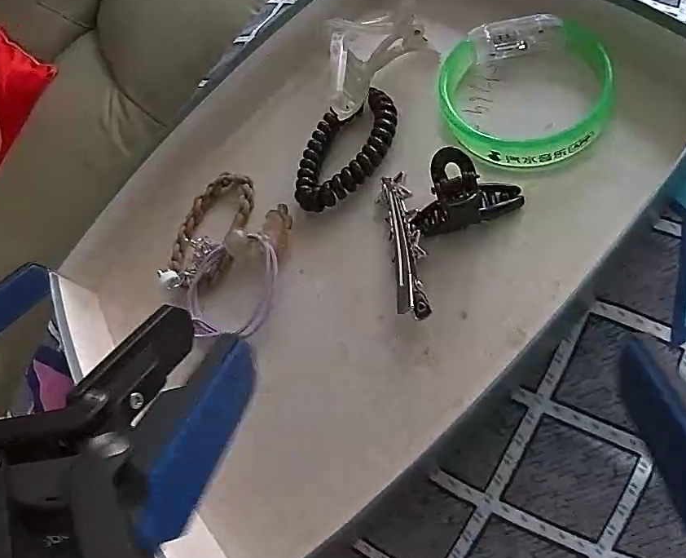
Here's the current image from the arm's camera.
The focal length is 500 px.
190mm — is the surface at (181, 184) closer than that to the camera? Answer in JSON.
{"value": false}
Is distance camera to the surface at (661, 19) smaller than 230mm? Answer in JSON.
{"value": true}
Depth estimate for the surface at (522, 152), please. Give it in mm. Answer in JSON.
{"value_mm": 177}
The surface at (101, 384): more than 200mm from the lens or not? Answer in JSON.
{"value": false}
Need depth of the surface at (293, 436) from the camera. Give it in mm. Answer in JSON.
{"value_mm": 194}
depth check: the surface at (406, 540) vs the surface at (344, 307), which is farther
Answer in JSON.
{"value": "surface at (344, 307)"}
